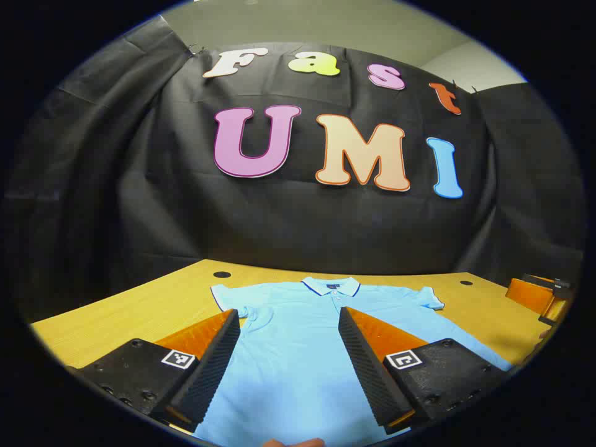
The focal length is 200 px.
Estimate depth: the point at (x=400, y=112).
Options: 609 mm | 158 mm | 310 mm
609 mm
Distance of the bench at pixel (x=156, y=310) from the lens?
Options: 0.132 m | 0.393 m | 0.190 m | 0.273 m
0.273 m
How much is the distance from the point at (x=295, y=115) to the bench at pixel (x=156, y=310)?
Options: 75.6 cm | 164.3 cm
75.6 cm
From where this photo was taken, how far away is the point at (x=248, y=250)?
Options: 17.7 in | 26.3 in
26.3 in
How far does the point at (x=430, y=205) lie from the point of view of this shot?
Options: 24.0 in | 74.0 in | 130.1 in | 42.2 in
24.0 in
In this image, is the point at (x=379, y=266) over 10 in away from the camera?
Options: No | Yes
Yes
